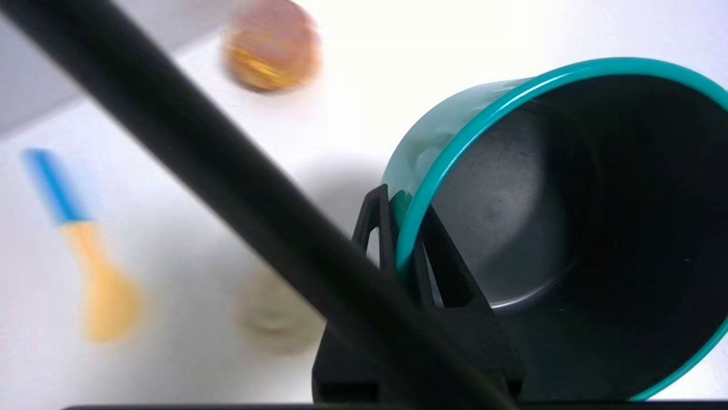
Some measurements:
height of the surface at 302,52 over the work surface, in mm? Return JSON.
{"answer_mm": 28}
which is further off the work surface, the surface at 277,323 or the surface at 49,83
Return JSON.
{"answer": "surface at 49,83"}
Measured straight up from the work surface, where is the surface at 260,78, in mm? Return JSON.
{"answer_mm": 24}
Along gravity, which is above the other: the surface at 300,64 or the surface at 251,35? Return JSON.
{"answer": "surface at 251,35"}
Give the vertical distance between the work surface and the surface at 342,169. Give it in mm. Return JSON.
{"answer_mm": 0}
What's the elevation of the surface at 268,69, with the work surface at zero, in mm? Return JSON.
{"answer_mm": 31}
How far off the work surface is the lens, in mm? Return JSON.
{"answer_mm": 288}
